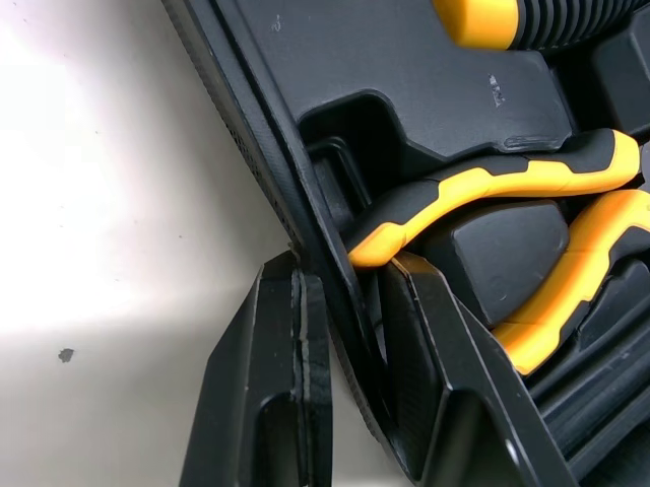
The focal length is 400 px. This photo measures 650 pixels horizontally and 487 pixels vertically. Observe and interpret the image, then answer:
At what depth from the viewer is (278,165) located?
74 mm

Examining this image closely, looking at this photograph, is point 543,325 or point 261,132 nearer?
point 261,132

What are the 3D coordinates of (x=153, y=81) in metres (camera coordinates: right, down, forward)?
(-0.042, -0.040, 0.097)

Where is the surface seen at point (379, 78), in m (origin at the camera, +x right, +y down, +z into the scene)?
(0.012, -0.037, 0.088)

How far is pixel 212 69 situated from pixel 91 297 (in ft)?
0.188

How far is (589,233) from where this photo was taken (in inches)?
4.35

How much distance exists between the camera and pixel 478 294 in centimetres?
9.5

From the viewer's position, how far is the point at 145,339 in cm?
9.2

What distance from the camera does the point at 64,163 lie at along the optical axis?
0.297ft

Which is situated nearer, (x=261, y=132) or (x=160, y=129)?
(x=261, y=132)

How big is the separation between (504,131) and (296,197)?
2.38 inches

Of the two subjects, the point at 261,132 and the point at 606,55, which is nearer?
the point at 261,132

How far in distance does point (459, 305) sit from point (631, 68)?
0.356ft

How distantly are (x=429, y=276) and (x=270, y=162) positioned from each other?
0.118 feet

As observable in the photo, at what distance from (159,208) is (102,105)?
28 millimetres

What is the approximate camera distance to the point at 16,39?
0.291 feet

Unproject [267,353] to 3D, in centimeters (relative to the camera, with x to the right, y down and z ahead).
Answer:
(-0.9, 1.7, 6.1)

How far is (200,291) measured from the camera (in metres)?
0.097

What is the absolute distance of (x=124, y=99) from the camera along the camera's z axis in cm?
9.5

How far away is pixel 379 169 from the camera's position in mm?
97

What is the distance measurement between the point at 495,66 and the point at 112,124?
0.097m
